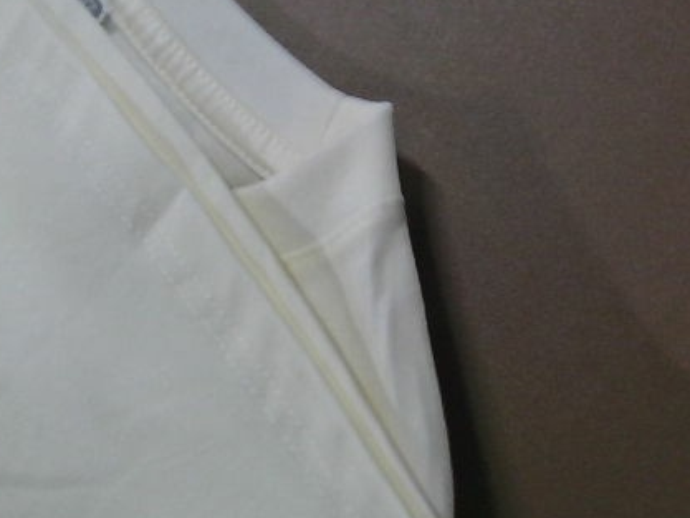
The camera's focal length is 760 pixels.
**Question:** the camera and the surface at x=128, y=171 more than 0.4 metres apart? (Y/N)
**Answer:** N

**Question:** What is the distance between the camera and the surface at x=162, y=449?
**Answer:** 0.206 metres

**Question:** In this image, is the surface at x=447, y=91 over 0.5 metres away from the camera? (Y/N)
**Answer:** N

